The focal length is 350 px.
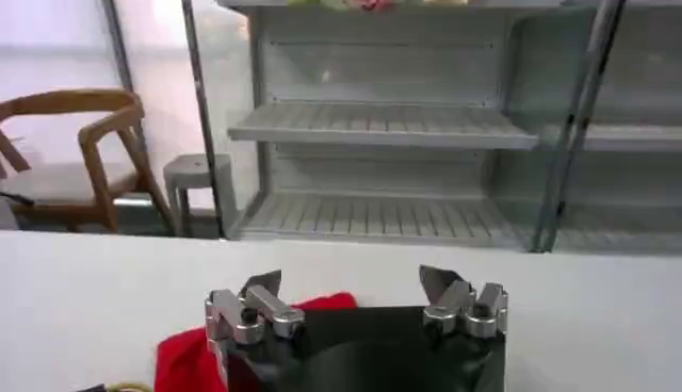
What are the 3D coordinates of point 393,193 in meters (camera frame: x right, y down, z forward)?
(0.199, -0.039, 1.448)

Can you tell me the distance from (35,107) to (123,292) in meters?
1.587

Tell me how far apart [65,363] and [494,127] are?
110.3 centimetres

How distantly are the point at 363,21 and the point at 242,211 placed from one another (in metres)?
0.780

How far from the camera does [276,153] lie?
4.714 ft

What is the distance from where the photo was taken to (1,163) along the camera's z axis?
142.3 cm

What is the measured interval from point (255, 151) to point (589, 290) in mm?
1206

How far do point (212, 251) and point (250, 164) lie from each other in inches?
38.66

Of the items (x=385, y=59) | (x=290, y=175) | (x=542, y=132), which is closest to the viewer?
(x=542, y=132)

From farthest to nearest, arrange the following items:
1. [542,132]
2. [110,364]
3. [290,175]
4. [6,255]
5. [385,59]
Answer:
[290,175] → [385,59] → [542,132] → [6,255] → [110,364]

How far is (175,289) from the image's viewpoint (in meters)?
0.312

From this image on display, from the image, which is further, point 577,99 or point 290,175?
point 290,175

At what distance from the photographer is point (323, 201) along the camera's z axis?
1.426m

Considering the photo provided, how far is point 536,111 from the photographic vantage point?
3.408ft

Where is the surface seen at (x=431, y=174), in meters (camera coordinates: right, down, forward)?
(0.341, -0.114, 1.402)

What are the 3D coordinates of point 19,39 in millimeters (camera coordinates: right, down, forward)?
(-1476, -737, 1590)

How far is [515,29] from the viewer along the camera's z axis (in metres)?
1.166

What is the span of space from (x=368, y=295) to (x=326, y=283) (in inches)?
1.55

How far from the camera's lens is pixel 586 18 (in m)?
0.806

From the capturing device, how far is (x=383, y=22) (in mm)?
1216

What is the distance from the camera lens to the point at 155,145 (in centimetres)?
175.5

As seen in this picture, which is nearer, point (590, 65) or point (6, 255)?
point (6, 255)

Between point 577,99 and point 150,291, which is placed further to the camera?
point 577,99
